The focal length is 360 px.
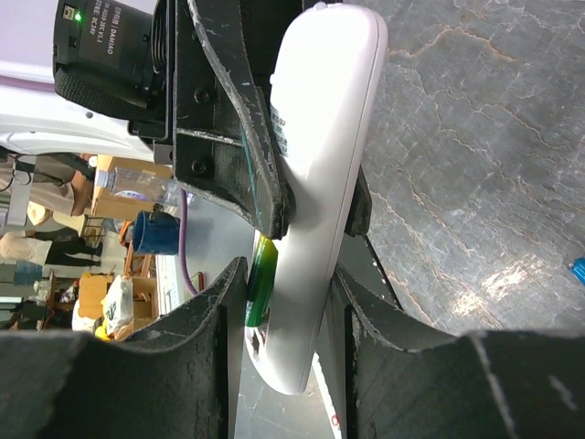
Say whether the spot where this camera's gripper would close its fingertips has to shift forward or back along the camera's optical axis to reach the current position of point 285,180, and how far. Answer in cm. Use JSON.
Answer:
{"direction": "back", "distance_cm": 4.3}

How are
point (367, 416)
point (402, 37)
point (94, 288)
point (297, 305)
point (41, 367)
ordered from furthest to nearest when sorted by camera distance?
point (94, 288) → point (402, 37) → point (297, 305) → point (367, 416) → point (41, 367)

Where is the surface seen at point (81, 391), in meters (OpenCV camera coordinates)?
(-0.021, 0.017, 0.035)

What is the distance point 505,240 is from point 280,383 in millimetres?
195

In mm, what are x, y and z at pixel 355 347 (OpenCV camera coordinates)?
(15, 29, 82)

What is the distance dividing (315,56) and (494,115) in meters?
0.228

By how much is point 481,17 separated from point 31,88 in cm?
37.4

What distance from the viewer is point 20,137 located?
348mm

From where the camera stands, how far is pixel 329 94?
95mm

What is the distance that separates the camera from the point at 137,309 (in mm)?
2735

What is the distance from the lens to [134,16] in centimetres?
20.6

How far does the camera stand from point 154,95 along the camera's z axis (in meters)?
0.227

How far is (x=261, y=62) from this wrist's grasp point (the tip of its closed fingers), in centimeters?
8.9

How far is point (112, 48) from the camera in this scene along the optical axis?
19.9 cm

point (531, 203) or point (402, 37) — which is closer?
point (531, 203)

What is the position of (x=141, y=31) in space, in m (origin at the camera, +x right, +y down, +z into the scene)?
(-0.086, -0.109, 0.204)

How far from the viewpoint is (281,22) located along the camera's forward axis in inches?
6.13

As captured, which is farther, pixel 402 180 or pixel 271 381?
pixel 402 180

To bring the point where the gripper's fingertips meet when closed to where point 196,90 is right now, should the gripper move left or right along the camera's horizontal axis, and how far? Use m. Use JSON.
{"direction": "left", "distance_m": 0.037}

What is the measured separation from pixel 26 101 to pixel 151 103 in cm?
14.6

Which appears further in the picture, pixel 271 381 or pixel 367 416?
pixel 271 381

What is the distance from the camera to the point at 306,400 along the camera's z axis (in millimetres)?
381

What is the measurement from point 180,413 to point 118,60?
0.203 metres

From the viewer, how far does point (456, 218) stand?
0.280 metres

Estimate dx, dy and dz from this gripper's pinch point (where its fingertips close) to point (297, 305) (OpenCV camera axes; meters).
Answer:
(0.005, 0.011, -0.027)

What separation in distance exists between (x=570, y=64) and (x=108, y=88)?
0.294m

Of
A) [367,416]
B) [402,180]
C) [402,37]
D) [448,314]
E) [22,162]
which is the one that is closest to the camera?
[367,416]
